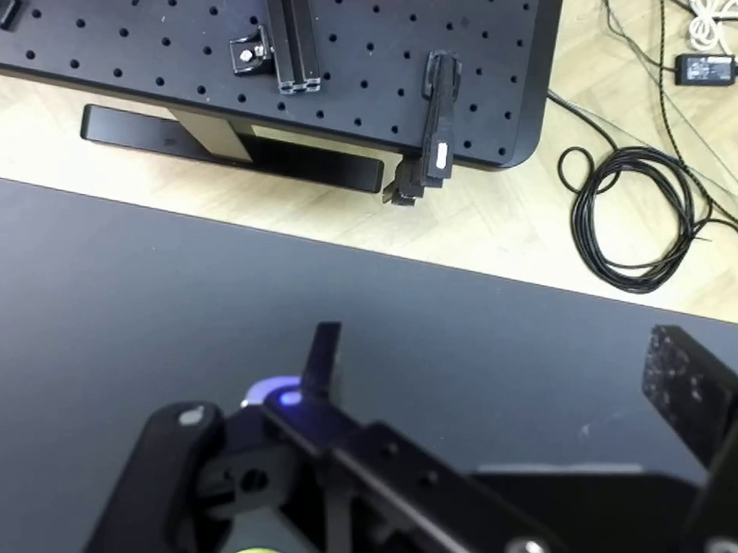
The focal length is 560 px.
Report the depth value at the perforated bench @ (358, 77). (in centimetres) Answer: 45.1 cm
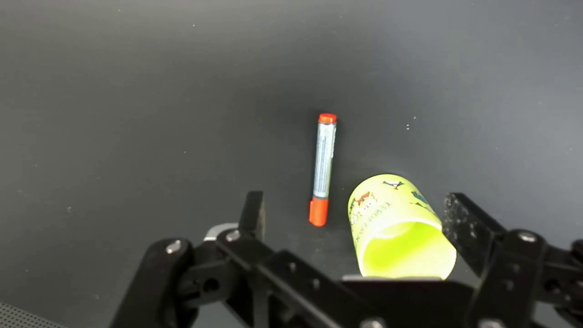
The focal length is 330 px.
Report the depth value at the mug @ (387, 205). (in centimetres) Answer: 31.0 cm
